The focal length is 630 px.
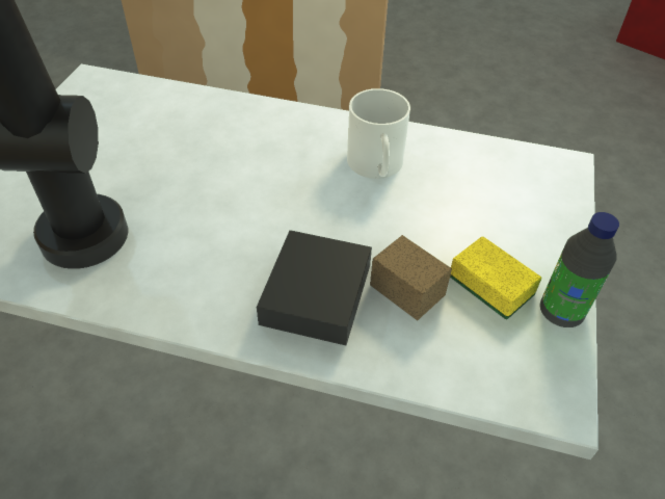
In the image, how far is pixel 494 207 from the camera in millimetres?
945

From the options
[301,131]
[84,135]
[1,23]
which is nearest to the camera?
[1,23]

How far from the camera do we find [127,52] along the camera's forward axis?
2.471 meters

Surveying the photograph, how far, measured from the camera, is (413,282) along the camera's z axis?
0.773 meters

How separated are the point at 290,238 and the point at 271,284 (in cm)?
8.1

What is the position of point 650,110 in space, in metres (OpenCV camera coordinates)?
(1.155, -0.503, 2.274)

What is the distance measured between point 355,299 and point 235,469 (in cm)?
76.1

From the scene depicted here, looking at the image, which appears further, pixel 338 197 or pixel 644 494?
pixel 644 494

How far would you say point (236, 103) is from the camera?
3.639 ft

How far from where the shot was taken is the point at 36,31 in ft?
8.408

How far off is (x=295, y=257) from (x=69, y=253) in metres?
0.299

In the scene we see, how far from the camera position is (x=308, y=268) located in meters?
0.806

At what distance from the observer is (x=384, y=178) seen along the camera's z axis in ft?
3.230

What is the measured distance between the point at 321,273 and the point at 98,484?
86.3cm

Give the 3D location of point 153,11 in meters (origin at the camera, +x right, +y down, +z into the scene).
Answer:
(-0.603, -0.798, 2.110)

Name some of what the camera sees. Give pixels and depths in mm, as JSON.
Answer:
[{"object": "sponge", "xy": [495, 277], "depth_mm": 806}, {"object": "box", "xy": [409, 277], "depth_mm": 779}, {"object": "bottle", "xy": [581, 271], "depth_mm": 724}]

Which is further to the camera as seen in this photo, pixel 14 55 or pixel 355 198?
pixel 355 198

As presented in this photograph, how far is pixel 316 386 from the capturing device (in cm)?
75.7
